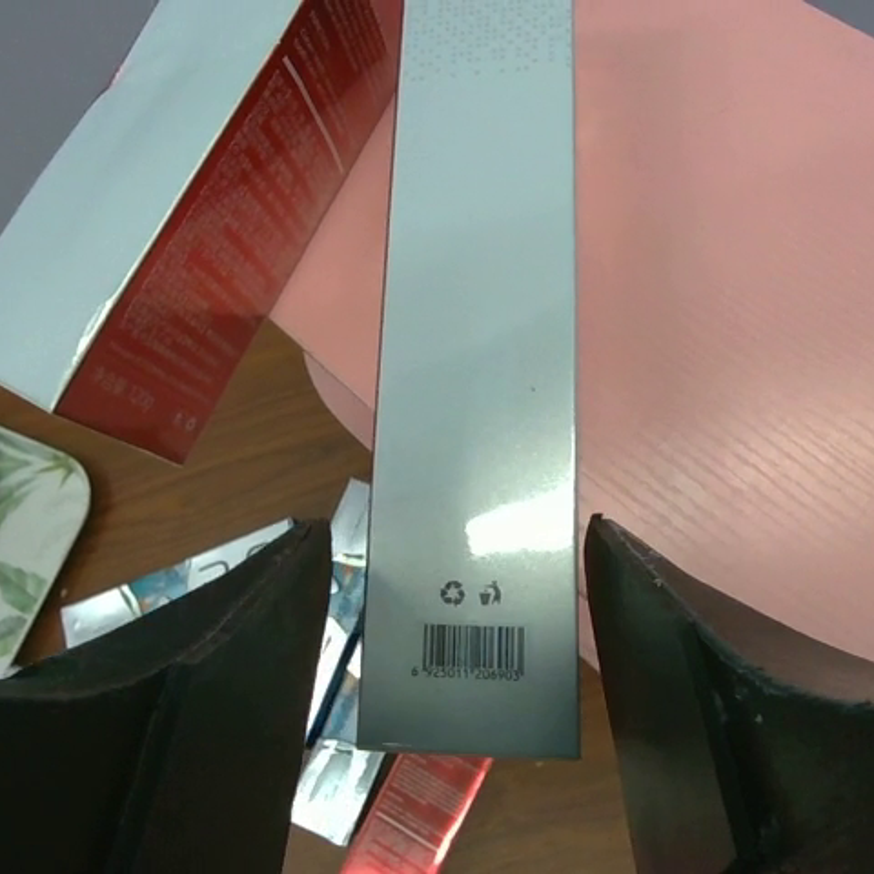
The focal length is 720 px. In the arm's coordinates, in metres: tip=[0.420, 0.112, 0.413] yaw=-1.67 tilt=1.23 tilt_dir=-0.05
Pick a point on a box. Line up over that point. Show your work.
Box: at (113, 308)
Spot straight below the gripper: (455, 534)
Error right in the image ≈ -0.076 m
Error up in the image ≈ 0.050 m
Image right, in the arm's axes = (cos(yaw), sin(yaw)) = (cos(-1.67), sin(-1.67)) = (-0.099, -0.995)
Image up, in the arm's axes = (-sin(yaw), cos(yaw)) = (0.995, -0.099)
Move = error right × image right + error up × image up = -0.076 × (-0.099, -0.995) + 0.050 × (0.995, -0.099) = (0.057, 0.071) m
Target = tip + move = (0.420, 0.112) + (0.057, 0.071) = (0.477, 0.183) m
Length of the move = √(0.057² + 0.071²) = 0.091 m
Lined up already (within 0.02 m)? 0.091 ≥ 0.02, so no
